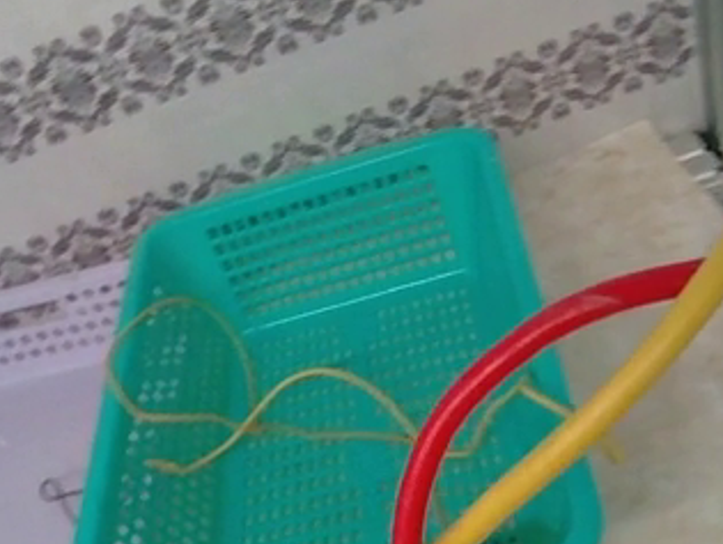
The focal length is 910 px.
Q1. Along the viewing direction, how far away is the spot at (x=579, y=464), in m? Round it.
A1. approx. 0.40 m

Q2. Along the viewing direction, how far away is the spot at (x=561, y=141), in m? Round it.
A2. approx. 0.73 m

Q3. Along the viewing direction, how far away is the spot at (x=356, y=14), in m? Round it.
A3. approx. 0.64 m

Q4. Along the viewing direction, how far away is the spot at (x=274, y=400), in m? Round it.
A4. approx. 0.64 m

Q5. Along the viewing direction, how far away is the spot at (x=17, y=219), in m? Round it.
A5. approx. 0.69 m

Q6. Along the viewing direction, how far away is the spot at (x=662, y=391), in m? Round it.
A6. approx. 0.54 m

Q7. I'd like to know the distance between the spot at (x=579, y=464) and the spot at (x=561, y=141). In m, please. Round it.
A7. approx. 0.39 m

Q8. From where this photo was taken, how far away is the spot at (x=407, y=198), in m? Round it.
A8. approx. 0.65 m

